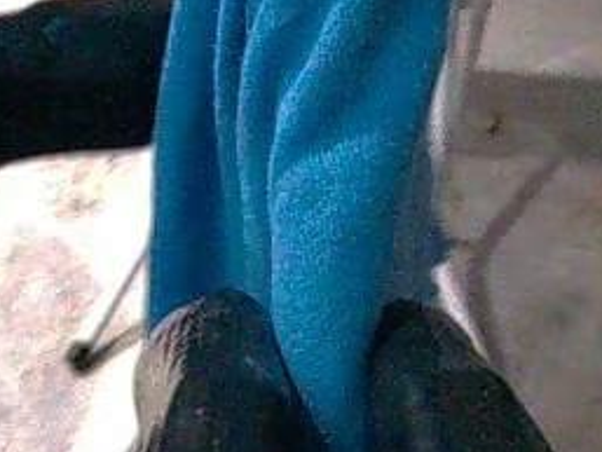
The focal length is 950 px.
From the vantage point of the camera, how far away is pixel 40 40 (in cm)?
14.2

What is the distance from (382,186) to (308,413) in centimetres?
2.0

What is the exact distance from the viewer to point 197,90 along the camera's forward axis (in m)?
0.10

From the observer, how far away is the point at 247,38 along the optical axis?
0.09 metres

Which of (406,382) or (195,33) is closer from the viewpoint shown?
(406,382)

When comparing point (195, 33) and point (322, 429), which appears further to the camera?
point (195, 33)

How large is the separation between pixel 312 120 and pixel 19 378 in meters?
1.07

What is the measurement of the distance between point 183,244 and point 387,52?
38 mm

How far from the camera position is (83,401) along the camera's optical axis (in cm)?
105.7

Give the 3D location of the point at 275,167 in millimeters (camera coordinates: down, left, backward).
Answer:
(-5, 2, -84)

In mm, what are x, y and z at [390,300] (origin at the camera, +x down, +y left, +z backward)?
(7, -8, -87)

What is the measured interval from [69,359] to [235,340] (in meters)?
1.06

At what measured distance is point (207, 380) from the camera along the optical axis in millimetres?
71

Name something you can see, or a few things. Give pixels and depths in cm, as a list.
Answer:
- blue cloth (317,24): 8.6 cm

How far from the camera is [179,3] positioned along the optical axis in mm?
104

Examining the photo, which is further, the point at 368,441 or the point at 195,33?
the point at 195,33

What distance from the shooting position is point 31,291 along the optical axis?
1194 mm

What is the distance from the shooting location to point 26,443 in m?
1.01
